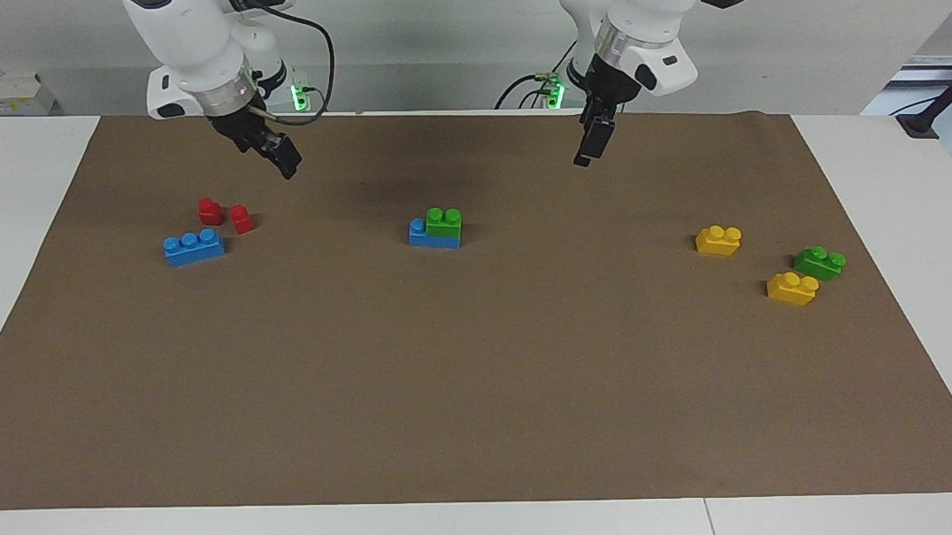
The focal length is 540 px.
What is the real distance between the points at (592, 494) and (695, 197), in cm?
63.1
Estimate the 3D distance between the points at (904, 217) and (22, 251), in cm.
173.1
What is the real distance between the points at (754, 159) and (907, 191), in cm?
31.6
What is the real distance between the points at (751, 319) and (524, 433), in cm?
46.7
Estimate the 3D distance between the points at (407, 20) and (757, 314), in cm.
131.7
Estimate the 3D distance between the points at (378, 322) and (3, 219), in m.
0.765
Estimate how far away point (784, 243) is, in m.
1.057
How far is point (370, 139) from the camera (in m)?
1.202
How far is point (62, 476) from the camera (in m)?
0.795
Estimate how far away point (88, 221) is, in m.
1.053
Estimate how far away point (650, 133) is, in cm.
121.3
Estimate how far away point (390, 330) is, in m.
0.939
